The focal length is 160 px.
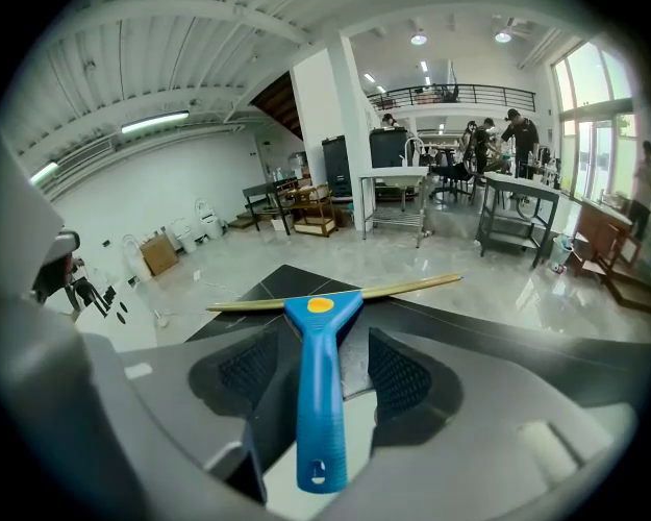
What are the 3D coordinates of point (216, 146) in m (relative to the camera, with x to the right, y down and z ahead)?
(-3.035, -3.150, 3.264)

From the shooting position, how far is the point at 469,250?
1405 millimetres

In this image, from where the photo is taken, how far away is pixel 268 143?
14.253ft

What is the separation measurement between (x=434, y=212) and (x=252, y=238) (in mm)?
3012

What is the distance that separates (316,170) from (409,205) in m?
1.600

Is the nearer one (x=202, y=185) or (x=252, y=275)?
(x=252, y=275)

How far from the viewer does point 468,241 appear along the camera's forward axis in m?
1.549

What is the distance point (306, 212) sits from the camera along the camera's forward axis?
8.946 feet

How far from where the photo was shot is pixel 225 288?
1634mm

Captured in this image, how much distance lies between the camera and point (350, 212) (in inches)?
87.34

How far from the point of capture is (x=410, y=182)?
54.70 inches

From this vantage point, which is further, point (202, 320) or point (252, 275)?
point (252, 275)

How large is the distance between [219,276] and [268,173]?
4.292m

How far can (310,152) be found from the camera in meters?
2.262

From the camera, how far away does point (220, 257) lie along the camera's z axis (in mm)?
2397

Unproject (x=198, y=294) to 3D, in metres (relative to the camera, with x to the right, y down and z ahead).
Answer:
(-1.539, 0.423, 1.602)

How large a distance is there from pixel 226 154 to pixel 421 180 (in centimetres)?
494.8

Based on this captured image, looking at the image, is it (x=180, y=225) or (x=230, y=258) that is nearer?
(x=230, y=258)

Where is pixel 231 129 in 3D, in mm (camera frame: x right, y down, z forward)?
(-2657, -3695, 3288)

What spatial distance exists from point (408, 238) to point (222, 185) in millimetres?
4786

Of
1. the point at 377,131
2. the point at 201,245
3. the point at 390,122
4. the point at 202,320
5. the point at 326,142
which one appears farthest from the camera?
the point at 201,245

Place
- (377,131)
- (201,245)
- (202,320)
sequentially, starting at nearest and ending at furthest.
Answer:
(202,320), (377,131), (201,245)

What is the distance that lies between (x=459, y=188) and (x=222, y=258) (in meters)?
4.162
